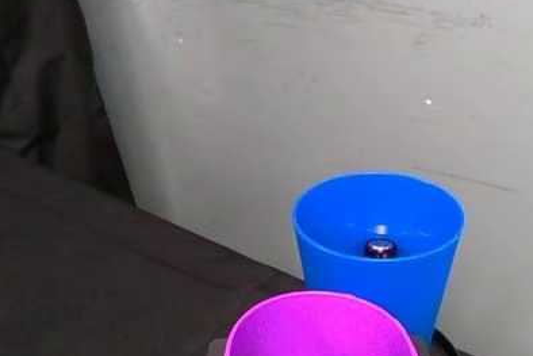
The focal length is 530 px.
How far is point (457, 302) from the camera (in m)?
0.739
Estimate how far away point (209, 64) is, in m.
0.813
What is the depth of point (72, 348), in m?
0.389
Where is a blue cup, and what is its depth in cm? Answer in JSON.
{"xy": [344, 213], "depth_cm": 22.5}
